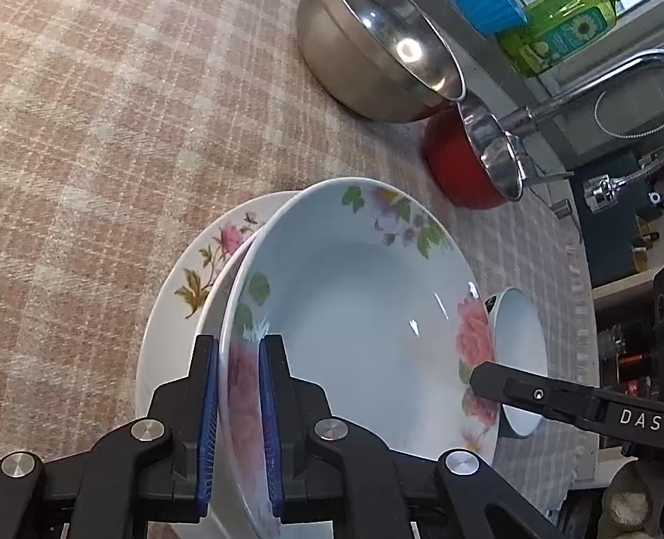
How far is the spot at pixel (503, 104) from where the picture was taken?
62.4 cm
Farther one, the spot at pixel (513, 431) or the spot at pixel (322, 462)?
the spot at pixel (513, 431)
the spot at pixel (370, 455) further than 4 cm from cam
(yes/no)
yes
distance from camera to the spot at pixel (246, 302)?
13.6 cm
